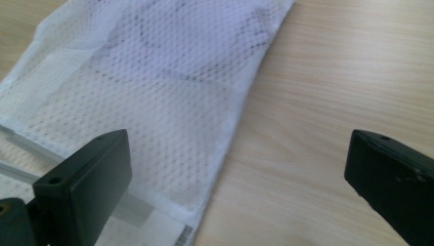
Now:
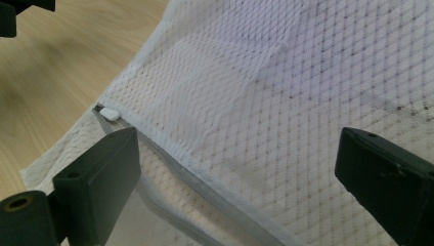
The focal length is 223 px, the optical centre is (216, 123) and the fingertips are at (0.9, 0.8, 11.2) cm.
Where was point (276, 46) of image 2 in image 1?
[100, 45]
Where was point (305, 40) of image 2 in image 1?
[123, 40]
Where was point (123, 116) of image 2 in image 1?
out of view
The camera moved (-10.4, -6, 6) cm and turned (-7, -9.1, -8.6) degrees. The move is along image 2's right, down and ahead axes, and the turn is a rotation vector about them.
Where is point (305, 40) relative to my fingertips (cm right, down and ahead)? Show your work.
Match in image 1: (123, 40)
Lens distortion: small
Without the rotation = (123, 40) rotated by (7, 9.1, 8.6) degrees = (173, 2)
Shift in x = 173 - 305 = -132 px
Pixels from centre = 173 - 216 = -43 px
Depth = (focal length * move right - pixels from centre * move ahead) / shift = (223 * (-10.4) - (-43) * 6) / (-132) = (-2319.2 - (-258)) / (-132) = -2061.2 / (-132) = 15.6 cm
Right of the camera = (x - centre x) * depth / focal length = (305 - 216) * 15.6 / 223 = 6.2 cm
Down from the camera = (y - centre y) * depth / focal length = (40 - 123) * 15.6 / 223 = -5.8 cm
Offset = (right, down, depth) - fingertips = (6.2, -5.8, 15.6) - (0.9, 0.8, 11.2) = (5.3, -6.6, 4.4) cm
Would closing now pinch that exact spot? no
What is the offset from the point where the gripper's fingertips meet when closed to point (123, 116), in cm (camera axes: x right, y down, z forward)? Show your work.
Match in image 1: out of view, so can't triangulate
Estimated depth ~ 19.7 cm
Right of the camera = (x - centre x) * depth / focal length = (123 - 216) * 19.7 / 223 = -8.2 cm
Down from the camera = (y - centre y) * depth / focal length = (116 - 123) * 19.7 / 223 = -0.6 cm
Offset = (right, down, depth) - fingertips = (-8.2, -0.6, 19.7) - (0.9, 0.8, 11.2) = (-9.1, -1.4, 8.5) cm
Would closing now pinch that exact spot? no
